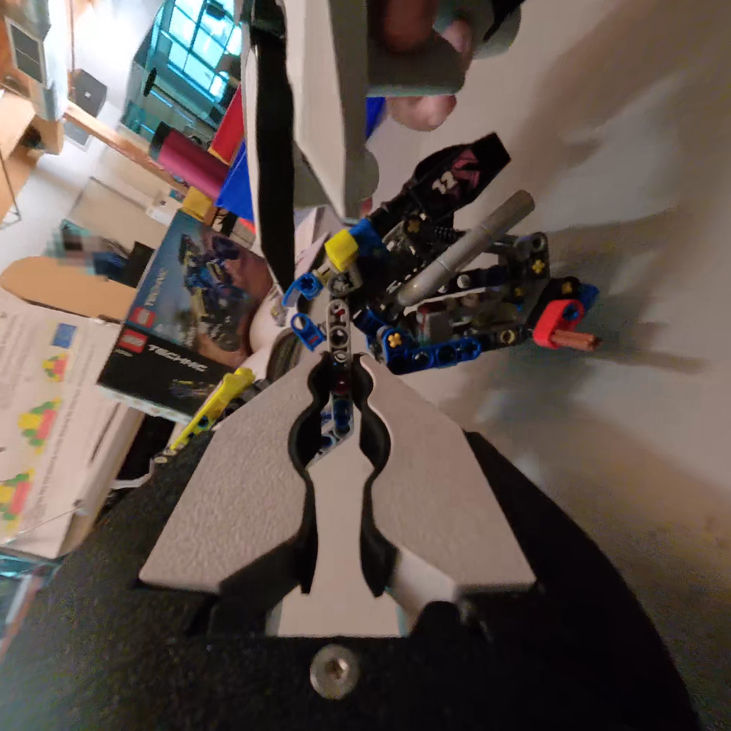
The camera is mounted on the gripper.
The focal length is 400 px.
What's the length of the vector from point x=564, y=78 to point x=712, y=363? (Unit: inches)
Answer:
8in
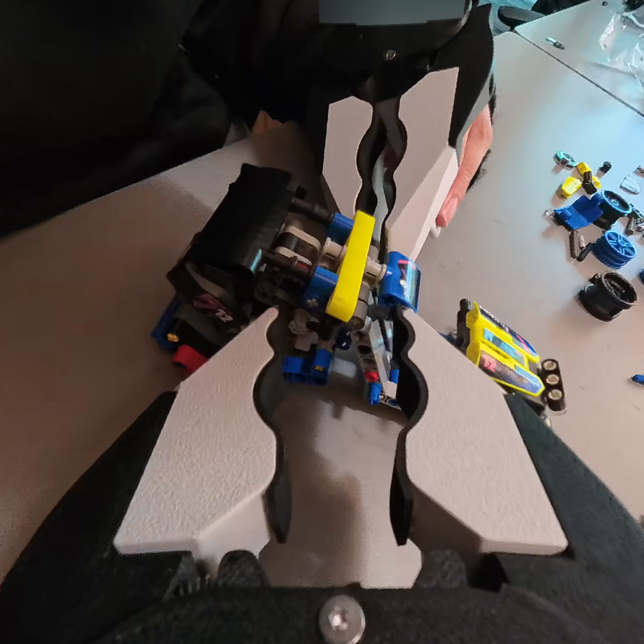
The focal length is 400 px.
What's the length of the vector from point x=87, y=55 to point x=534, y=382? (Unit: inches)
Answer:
9in
